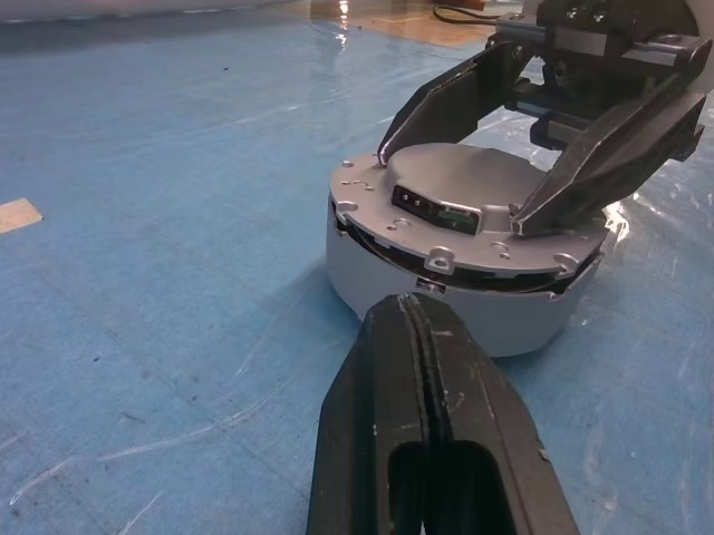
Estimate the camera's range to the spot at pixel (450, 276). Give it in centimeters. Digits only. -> 11.8
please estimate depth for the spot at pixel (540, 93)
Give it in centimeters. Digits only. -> 17.1
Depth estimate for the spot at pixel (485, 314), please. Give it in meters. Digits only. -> 0.121
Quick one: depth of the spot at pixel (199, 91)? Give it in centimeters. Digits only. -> 35.8
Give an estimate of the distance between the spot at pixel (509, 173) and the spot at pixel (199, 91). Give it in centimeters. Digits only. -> 30.3
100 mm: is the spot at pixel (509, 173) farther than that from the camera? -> Yes.
